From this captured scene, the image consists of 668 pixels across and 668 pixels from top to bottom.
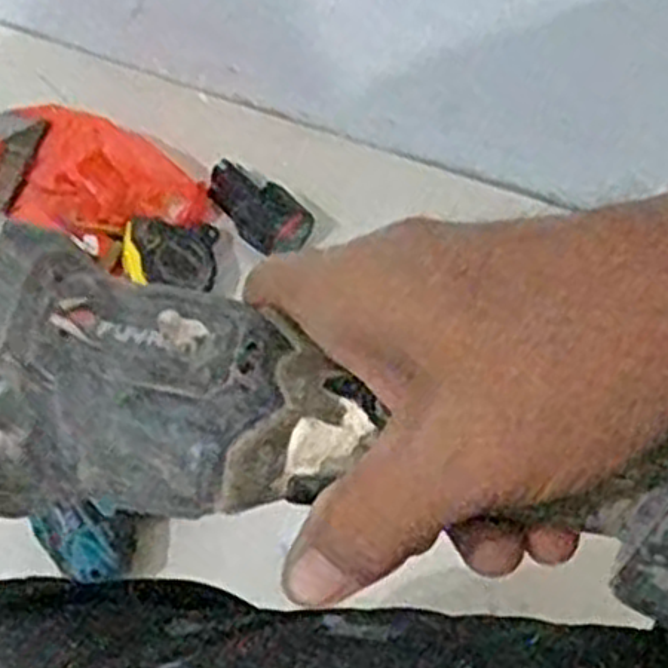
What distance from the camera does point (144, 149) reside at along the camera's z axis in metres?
0.84

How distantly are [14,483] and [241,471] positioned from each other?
2.32 inches

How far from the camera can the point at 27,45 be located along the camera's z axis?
0.89 meters

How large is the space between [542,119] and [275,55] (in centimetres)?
20.8

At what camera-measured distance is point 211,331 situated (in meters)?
0.27

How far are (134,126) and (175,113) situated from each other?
3.8 cm

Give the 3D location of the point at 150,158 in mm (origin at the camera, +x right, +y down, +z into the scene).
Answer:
(-147, -140, 842)

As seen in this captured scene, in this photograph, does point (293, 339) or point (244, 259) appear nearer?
point (293, 339)

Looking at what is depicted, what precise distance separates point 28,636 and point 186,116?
23.07 inches

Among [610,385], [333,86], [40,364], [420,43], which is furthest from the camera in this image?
[333,86]

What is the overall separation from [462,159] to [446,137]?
0.089ft

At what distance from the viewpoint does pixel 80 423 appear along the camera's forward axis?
0.861 feet

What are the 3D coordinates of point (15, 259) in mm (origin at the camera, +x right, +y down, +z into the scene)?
(-83, -20, 272)

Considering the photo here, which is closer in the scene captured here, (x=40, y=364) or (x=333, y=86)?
(x=40, y=364)

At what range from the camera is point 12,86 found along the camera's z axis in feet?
2.92

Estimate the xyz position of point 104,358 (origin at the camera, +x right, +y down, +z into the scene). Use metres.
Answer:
(-0.058, 0.006, 0.265)

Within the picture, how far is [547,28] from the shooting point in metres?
0.70

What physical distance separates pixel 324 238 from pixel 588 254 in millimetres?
630

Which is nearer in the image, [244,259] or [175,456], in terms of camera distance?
[175,456]

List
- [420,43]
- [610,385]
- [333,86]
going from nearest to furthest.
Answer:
[610,385]
[420,43]
[333,86]

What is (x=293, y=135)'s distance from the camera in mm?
895

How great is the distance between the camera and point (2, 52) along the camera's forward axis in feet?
2.92

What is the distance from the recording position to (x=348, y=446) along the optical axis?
0.28 meters
